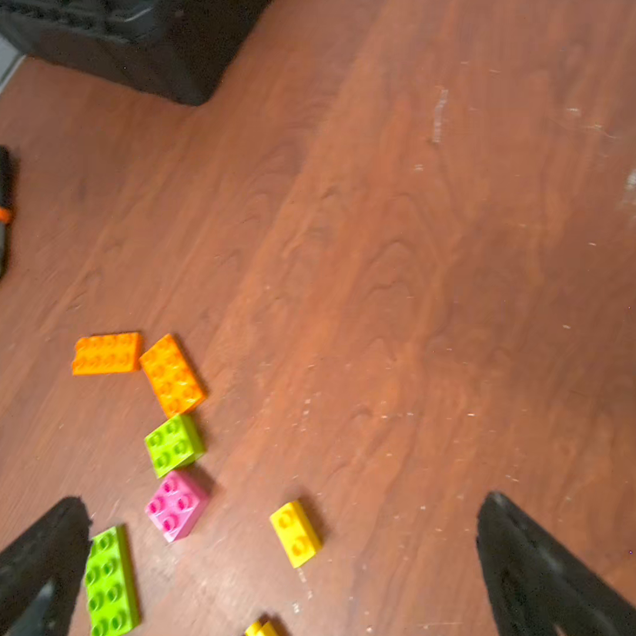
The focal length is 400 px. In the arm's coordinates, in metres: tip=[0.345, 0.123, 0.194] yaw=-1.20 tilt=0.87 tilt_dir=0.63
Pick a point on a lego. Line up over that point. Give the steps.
Lego: pixel (177, 504)
Spot straight below the gripper: (367, 481)
Gap right in the image ~ -0.134 m
Gap up in the image ~ -0.017 m
Image right, in the arm's axes = (cos(yaw), sin(yaw)) = (cos(-1.20), sin(-1.20)) = (0.362, -0.932)
Image up, in the arm's axes = (-sin(yaw), cos(yaw)) = (0.932, 0.362)
Move = gap right * image right + gap up * image up = -0.134 * (0.362, -0.932) + (-0.017) * (0.932, 0.362) = (-0.064, 0.119) m
Target = tip + move = (0.345, 0.123) + (-0.064, 0.119) = (0.281, 0.242) m
Length of the move = sqrt((-0.064)**2 + 0.119**2) = 0.135 m
Lined up already (within 0.02 m)? 0.135 >= 0.02, so no
